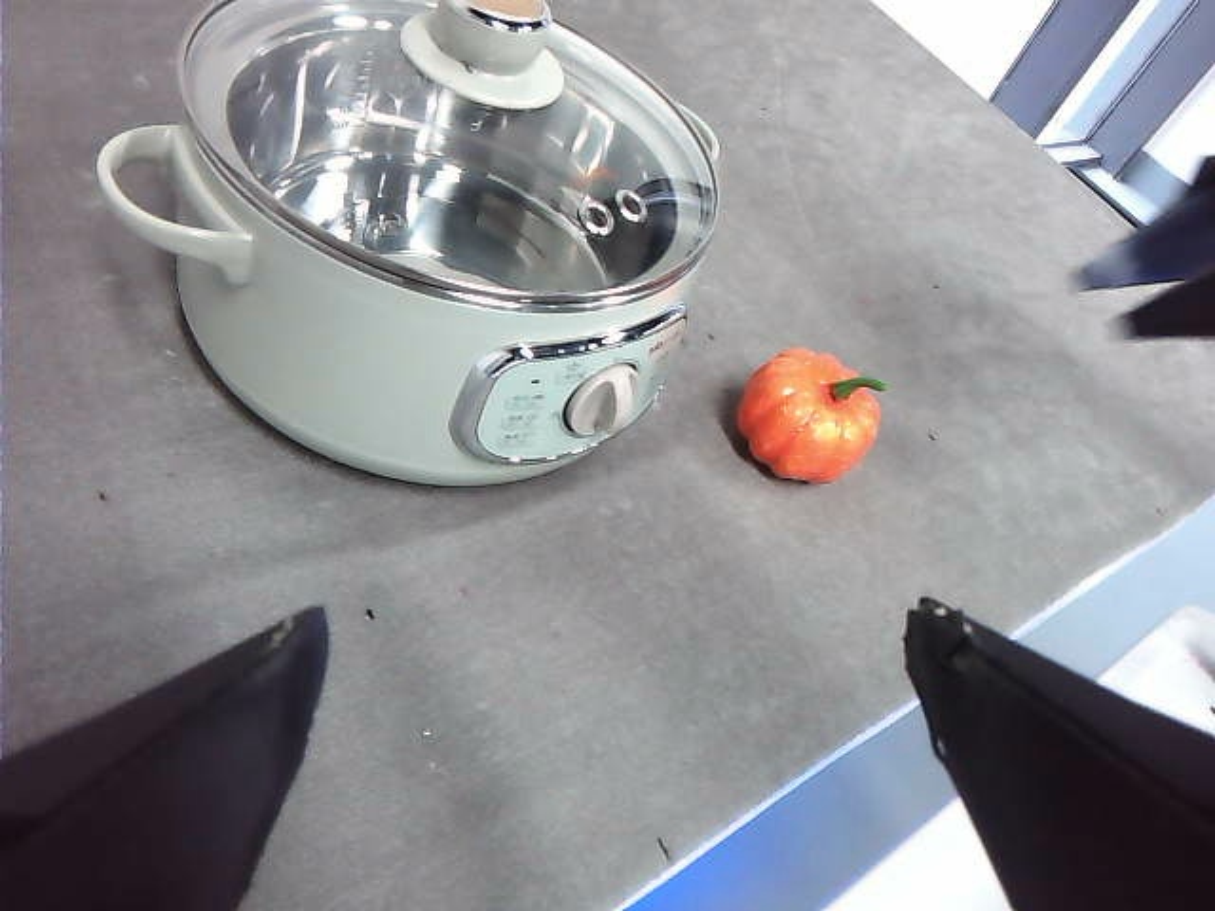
1. If this image were split down the middle into two tiles, which tile would lack the orange pumpkin, left or right?
left
2. Would you be wrong to say the orange pumpkin is in neither the centre nor the left of the picture?
no
